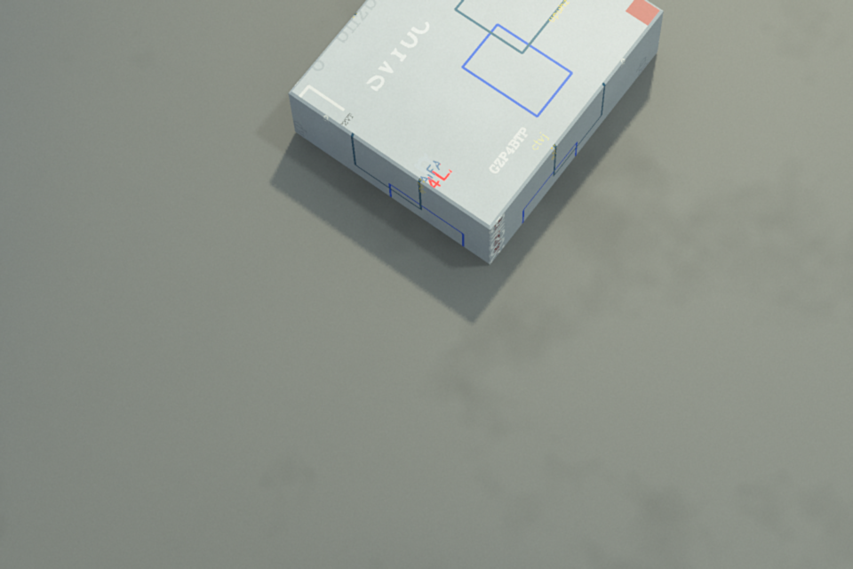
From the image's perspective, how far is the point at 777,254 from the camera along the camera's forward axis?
0.706 metres

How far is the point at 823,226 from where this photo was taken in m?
0.709

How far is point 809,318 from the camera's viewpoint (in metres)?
0.698

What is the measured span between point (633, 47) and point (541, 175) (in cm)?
4.6

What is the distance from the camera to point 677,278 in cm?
70.4

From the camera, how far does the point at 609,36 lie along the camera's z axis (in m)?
0.701

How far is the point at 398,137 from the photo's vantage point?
691mm

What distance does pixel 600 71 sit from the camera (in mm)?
697

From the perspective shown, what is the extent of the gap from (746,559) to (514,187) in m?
0.123

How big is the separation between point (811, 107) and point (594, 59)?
72mm

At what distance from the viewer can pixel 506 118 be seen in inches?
27.26

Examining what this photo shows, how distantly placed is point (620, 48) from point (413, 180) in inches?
2.84

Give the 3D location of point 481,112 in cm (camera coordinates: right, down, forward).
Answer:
(1.6, -4.9, 69.3)

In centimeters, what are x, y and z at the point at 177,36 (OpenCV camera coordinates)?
(-7.6, -7.5, 73.6)
